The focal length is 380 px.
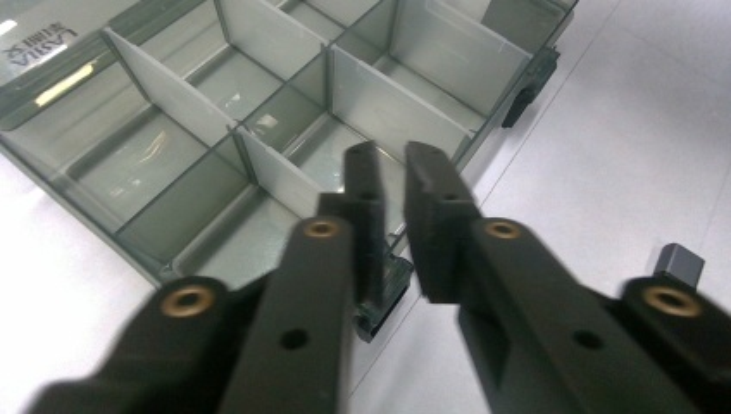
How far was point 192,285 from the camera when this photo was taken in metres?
0.061

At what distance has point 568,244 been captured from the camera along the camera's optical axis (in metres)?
0.163

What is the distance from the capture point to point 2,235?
141 millimetres

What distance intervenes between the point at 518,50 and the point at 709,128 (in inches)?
5.38

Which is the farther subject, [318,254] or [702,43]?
[702,43]

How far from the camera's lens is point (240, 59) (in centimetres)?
18.2

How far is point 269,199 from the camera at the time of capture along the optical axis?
156mm

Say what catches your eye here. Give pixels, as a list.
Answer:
- dark latch (385, 299)

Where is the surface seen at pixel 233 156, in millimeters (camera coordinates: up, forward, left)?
(18, 131, 46)

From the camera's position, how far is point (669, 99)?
0.204 m

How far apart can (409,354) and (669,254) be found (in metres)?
0.122

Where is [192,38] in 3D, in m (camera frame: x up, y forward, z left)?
(0.083, 0.183, 0.085)

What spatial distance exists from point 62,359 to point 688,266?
9.56 inches

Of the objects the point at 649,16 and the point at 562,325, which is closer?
the point at 562,325

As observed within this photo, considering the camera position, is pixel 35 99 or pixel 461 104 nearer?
pixel 35 99

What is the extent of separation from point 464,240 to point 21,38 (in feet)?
0.642

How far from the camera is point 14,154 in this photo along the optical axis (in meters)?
0.110

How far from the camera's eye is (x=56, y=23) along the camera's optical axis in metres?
0.159
